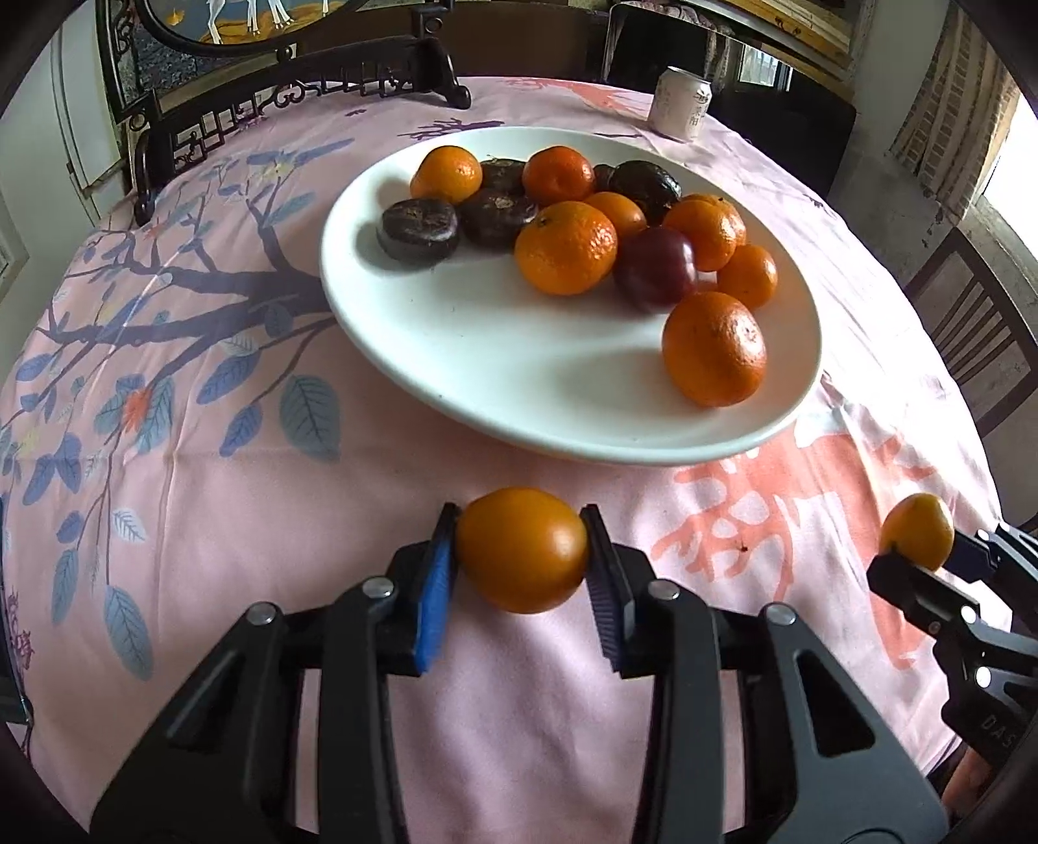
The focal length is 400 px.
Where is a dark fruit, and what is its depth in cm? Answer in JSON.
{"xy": [416, 230], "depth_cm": 16.2}
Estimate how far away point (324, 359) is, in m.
0.15
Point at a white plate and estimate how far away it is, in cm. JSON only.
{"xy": [567, 376], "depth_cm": 15.5}
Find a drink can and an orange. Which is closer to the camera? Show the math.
Drink can: pixel (682, 95), depth: about 31.1 cm
Orange: pixel (520, 543), depth: about 9.4 cm
Compare the depths: 9.4 < 31.1
Closer to the camera: orange
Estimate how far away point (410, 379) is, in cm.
11.2
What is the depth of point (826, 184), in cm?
95.0
